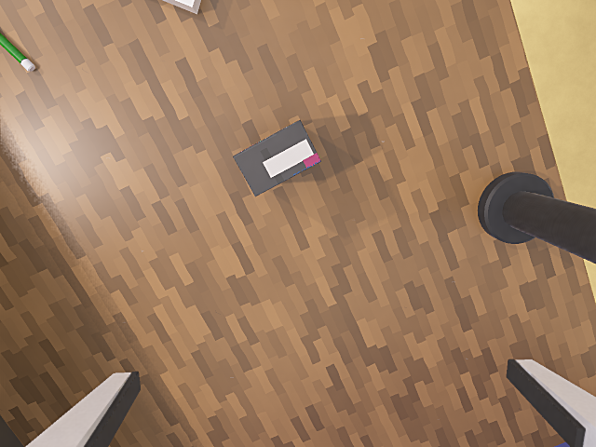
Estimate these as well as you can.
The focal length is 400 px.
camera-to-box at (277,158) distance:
39cm
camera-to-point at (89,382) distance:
54cm
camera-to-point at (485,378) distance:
57cm
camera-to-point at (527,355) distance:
56cm
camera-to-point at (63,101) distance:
45cm
